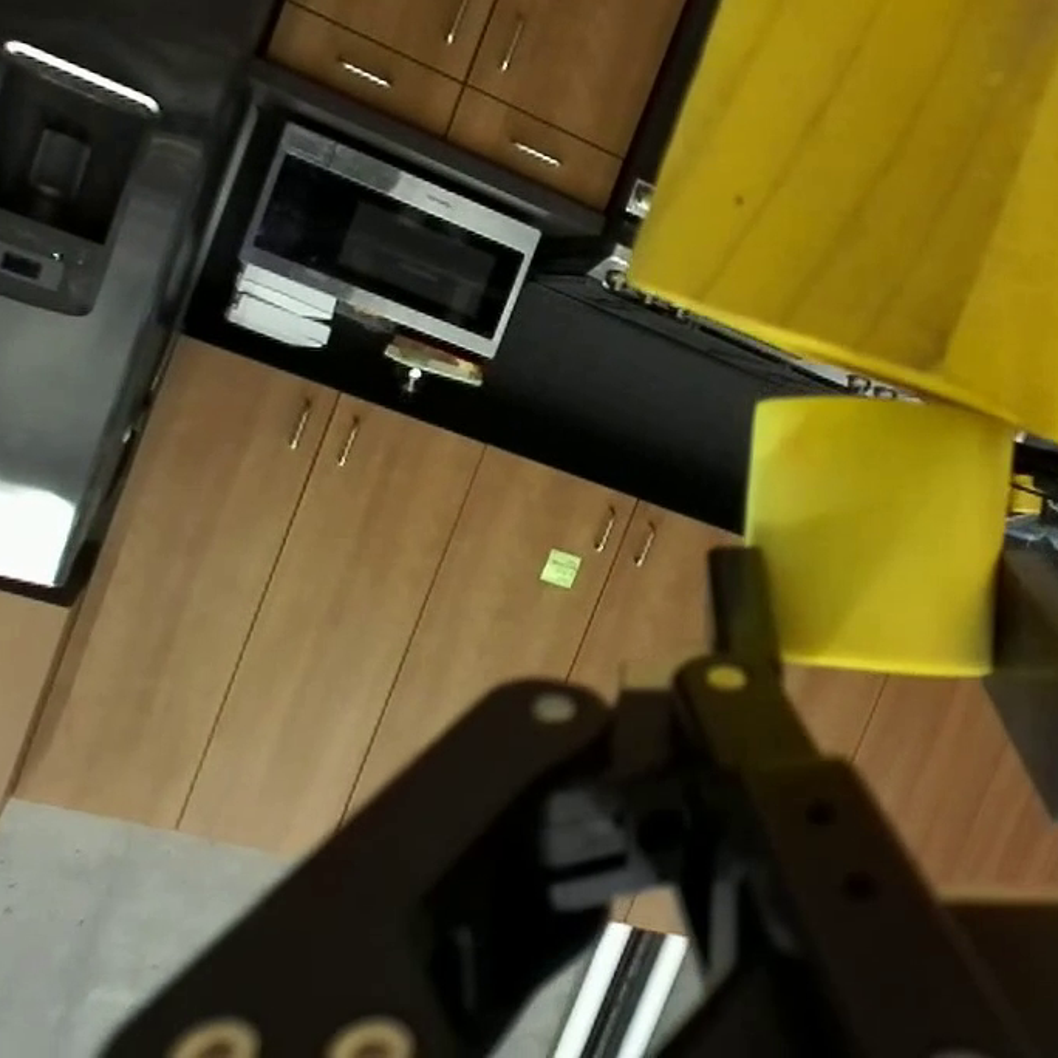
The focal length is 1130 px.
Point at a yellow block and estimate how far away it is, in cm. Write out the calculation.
Pixel: (877, 472)
Endpoints: (862, 668), (886, 401)
Size in pixels = sqrt((886 - 862)^2 + (668 - 401)^2) = 268 px
True size: about 3.7 cm
Distance = focal length * true size / size in pixels = 1130 * 3.7 / 268 = 15.6 cm
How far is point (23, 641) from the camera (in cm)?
230.3
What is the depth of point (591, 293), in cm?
260.2
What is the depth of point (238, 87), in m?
2.019
